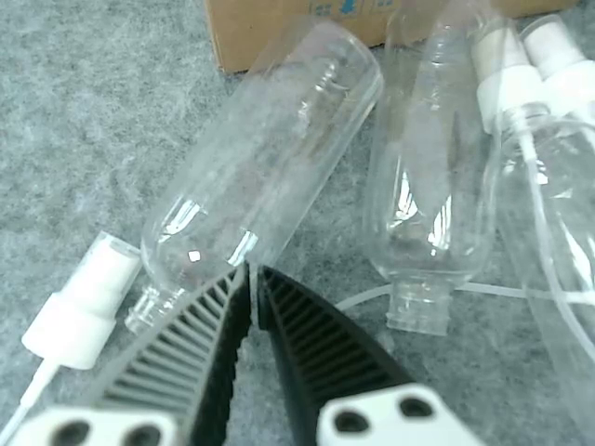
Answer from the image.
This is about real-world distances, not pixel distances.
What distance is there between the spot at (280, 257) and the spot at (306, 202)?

~2.5cm

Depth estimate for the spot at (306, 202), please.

~16.7cm

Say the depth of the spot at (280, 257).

~16.7cm

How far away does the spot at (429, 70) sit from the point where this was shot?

~15.7cm

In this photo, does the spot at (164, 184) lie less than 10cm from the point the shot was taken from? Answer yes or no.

No

